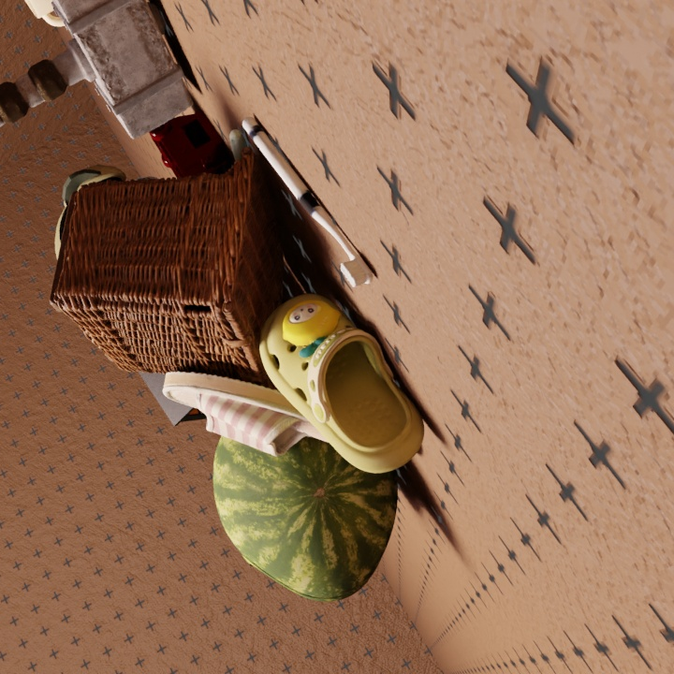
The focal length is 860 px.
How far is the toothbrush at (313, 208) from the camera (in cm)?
64.5
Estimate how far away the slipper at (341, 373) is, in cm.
73.4
